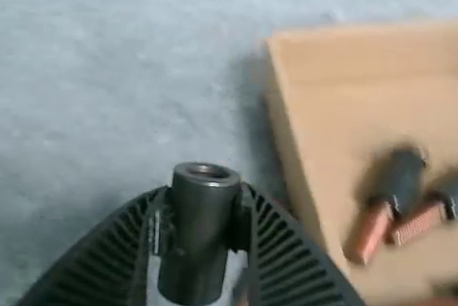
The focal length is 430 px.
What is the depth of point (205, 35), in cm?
29.6
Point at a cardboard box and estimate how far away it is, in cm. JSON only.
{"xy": [356, 90], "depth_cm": 26.4}
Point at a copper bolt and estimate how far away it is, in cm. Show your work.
Position in the image: (430, 217)
Endpoints: (388, 239), (444, 209)
Size in pixels = sqrt((444 - 388)^2 + (239 - 209)^2) = 64 px
True size ≈ 3.0 cm
Depth = focal length * true size / size in pixels = 430 * 3.0 / 64 = 20.2 cm
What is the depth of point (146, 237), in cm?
9.9
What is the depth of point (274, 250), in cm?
9.6
